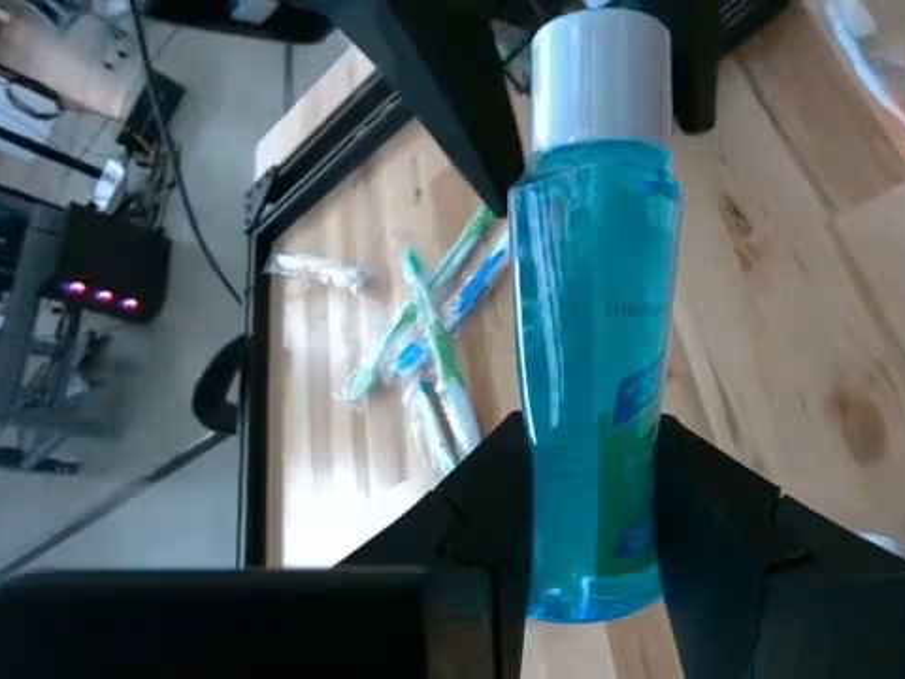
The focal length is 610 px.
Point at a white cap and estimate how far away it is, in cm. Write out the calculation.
Location: (598, 78)
Endpoints: (532, 82), (670, 78)
Size in pixels = √((670 − 532)² + (82 − 78)²) = 138 px
Actual size ≈ 2.1 cm
Depth = focal length × actual size / size in pixels = 610 × 2.1 / 138 = 9.3 cm
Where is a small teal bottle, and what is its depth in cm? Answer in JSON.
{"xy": [594, 340], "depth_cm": 8.4}
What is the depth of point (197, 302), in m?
2.892
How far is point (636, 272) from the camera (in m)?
0.086
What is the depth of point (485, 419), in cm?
40.8
